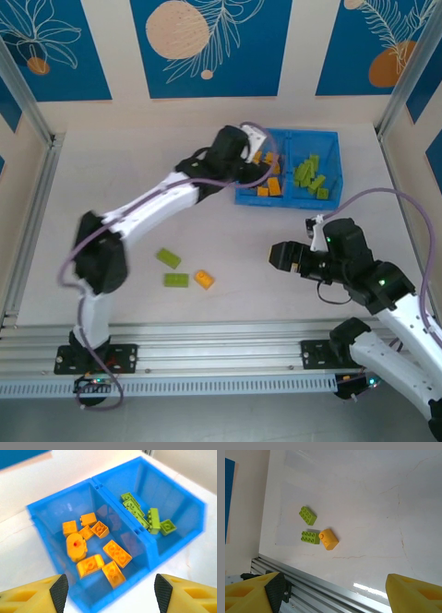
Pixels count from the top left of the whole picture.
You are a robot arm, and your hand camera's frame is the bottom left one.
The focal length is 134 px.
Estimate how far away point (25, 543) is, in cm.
34.4
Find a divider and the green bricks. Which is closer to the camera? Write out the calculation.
Divider: at (111, 511), depth ≈ 27.6 cm
Green bricks: at (154, 519), depth ≈ 34.1 cm
Depths: 27.6 < 34.1
Closer to the camera: divider
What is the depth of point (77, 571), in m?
0.304
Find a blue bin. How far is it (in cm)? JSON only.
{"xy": [34, 510], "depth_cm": 26.4}
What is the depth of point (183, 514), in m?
0.314
